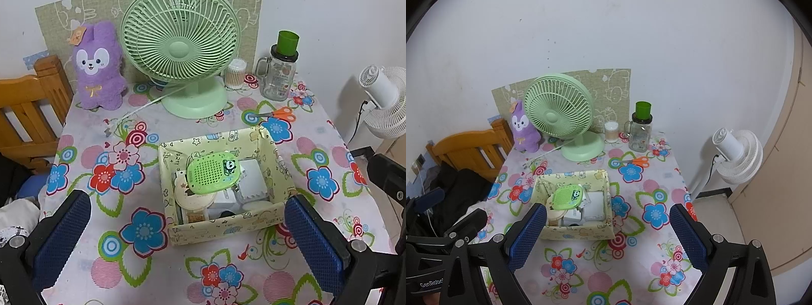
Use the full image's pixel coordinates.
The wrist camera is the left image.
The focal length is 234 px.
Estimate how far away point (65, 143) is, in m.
0.52
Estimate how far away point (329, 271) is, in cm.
6.1
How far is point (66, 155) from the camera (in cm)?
49.5
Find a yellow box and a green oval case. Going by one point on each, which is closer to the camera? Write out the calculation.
Yellow box: pixel (224, 225), depth: about 30.3 cm
Green oval case: pixel (214, 172), depth: about 38.5 cm
Comparison: 30.3 < 38.5
Closer to the camera: yellow box
